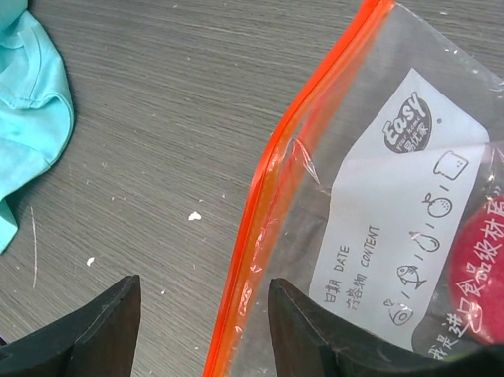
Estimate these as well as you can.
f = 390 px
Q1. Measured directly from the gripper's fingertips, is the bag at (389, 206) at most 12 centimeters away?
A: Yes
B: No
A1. A

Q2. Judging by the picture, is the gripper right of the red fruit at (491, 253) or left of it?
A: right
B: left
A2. B

